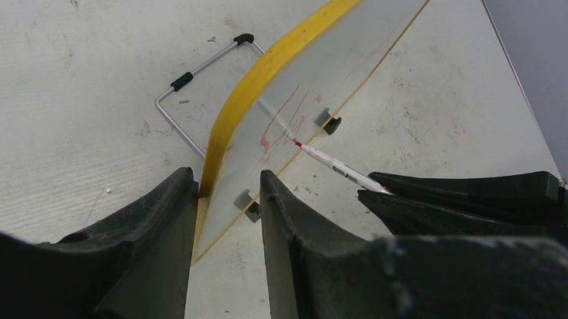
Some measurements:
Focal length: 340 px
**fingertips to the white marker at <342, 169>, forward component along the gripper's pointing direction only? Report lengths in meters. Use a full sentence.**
The fingertips would draw level with the white marker at <342, 169> after a forward move of 0.080m.

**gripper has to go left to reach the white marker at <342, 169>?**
no

